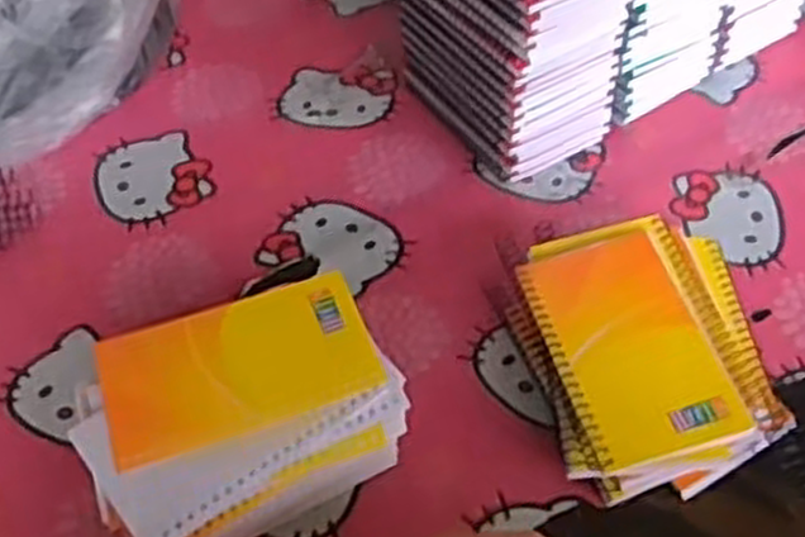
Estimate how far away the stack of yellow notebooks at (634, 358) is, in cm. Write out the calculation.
Endpoints: (595, 228), (695, 495)
Real span ≈ 15.5 cm
Span in the image = √((695 − 595)² + (495 − 228)²) = 285 px
Focal length ≈ 1000 px
Distance = focal length × real span / span in the image = 1000 × 15.5 / 285 = 54.4 cm
